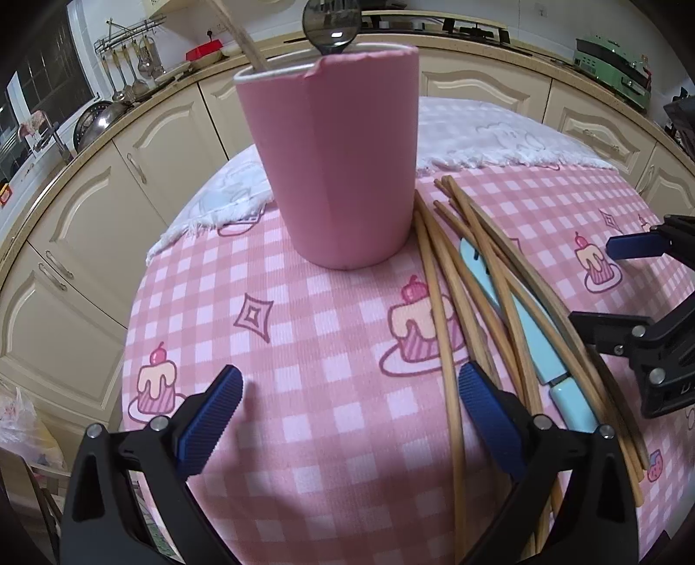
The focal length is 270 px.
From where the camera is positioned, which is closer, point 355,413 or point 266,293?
point 355,413

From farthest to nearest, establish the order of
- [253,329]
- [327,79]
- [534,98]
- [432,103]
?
1. [534,98]
2. [432,103]
3. [253,329]
4. [327,79]

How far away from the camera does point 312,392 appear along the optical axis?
0.117m

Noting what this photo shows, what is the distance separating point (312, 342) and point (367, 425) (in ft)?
0.158

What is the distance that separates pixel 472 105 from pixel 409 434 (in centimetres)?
38.9

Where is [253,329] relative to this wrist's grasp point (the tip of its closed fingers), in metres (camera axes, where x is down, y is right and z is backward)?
(-0.014, -0.052, -0.007)

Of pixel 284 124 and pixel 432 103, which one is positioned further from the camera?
pixel 432 103

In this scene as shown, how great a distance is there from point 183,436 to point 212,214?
18.0 centimetres

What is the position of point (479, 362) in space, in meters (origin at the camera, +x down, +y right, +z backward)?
(0.033, 0.060, -0.111)

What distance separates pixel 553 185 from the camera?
0.179 metres

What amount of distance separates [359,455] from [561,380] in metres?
0.105

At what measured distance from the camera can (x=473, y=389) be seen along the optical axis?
9.7 centimetres

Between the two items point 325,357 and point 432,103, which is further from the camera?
point 432,103

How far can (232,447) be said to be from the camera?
0.103m

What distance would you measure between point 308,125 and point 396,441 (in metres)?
0.129

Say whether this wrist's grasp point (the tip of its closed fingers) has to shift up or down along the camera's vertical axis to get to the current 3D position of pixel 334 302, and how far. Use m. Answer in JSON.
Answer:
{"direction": "up", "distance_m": 0.029}

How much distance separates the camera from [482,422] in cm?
8.5

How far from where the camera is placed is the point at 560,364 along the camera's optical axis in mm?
100

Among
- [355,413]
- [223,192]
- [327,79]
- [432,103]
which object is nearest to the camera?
[327,79]

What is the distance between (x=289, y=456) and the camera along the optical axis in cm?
10.0

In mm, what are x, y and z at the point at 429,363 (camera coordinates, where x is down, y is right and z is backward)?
(34, 37, -118)

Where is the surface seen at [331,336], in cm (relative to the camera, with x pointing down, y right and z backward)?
(2.2, -0.9, -13.1)

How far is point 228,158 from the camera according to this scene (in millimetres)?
1054

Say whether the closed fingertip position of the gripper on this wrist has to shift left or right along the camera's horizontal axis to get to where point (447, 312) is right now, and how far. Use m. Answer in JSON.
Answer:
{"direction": "right", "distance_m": 0.050}

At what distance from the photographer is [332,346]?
128mm

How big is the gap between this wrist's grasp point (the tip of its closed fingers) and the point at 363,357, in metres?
0.010

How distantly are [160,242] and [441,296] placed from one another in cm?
22.3
